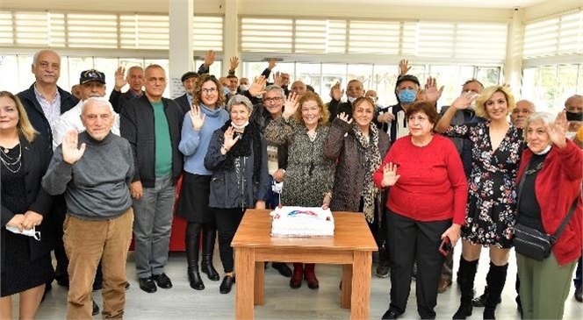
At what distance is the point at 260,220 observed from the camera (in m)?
2.76

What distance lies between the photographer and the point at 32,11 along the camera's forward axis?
8.75 metres

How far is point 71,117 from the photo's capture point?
9.33ft

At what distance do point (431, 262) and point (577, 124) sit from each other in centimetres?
182

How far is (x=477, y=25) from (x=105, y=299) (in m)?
8.76

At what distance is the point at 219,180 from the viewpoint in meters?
3.24

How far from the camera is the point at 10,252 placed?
8.07 ft

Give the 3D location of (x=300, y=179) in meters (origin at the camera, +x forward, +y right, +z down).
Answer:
(3.16, 0.07, 0.14)

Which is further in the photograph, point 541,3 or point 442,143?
point 541,3

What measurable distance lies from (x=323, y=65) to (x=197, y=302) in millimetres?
6783

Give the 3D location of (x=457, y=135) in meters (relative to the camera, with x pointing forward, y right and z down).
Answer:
(2.96, 1.11, -0.16)

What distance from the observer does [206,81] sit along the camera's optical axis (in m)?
3.33

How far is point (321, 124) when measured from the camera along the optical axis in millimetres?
3225

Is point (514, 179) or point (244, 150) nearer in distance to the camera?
point (514, 179)

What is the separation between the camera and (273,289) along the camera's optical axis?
3.46 m

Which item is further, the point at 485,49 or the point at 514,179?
the point at 485,49

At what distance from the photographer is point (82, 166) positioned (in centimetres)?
241

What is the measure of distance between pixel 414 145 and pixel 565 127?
828 millimetres

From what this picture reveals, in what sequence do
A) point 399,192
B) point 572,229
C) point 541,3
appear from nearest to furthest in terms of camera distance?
1. point 572,229
2. point 399,192
3. point 541,3

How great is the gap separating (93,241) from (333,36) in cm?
736

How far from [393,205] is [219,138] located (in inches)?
51.4

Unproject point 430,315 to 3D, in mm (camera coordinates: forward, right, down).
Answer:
(2955, 933, 1042)

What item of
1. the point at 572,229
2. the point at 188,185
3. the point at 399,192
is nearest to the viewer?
the point at 572,229
